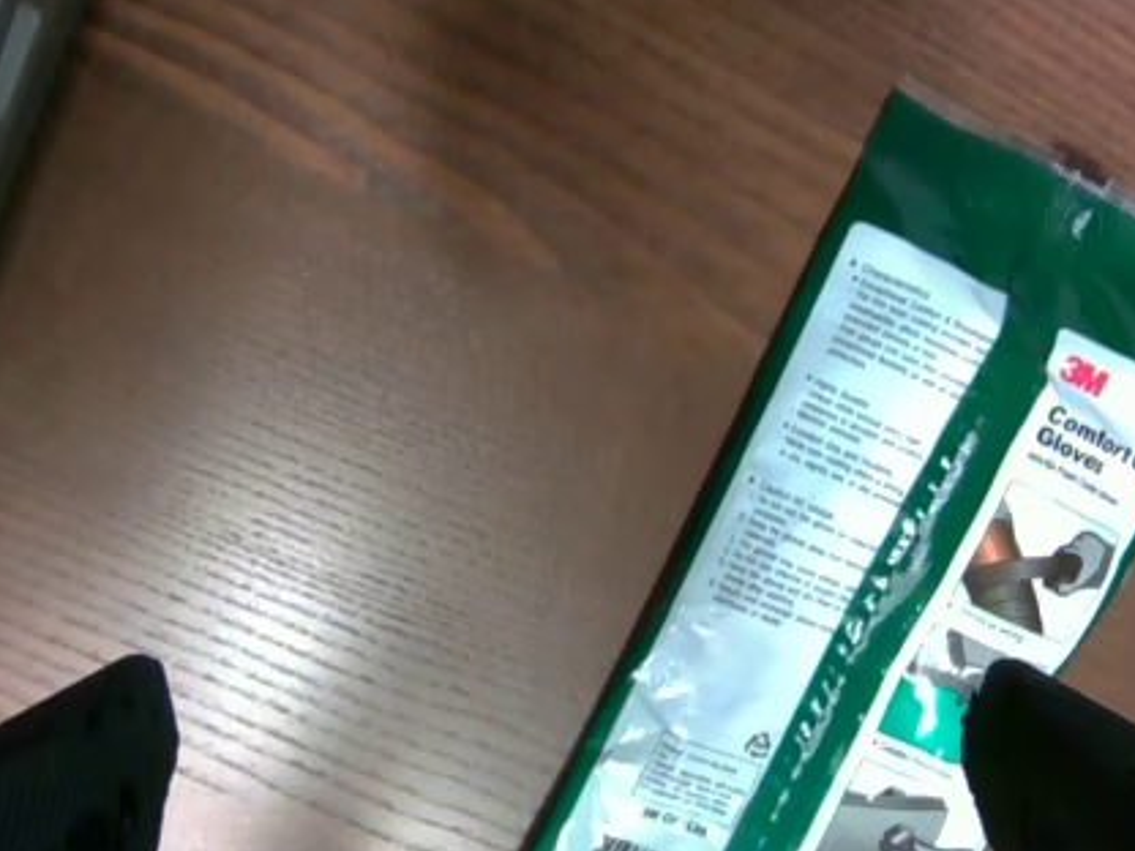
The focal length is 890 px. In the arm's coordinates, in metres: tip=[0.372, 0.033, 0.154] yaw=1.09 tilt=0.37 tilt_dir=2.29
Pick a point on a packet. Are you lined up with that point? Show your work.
Packet: at (1008, 355)
Spot straight below the gripper: (481, 449)
Offset right in the image ≈ 0.151 m
Offset up in the image ≈ 0.029 m
Image right, in the arm's axes = (cos(yaw), sin(yaw)) = (cos(1.09), sin(1.09)) = (0.462, 0.887)
Image up, in the arm's axes = (-sin(yaw), cos(yaw)) = (-0.887, 0.462)
Move = offset right · image right + offset up · image up = 0.151 · (0.462, 0.887) + 0.029 · (-0.887, 0.462) = (0.044, 0.147) m
Goal = tip + move = (0.372, 0.033) + (0.044, 0.147) = (0.416, 0.180) m
Distance to move = √(0.044² + 0.147²) = 0.153 m
Lined up (within 0.02 m)? 0.153 ≥ 0.02, so no
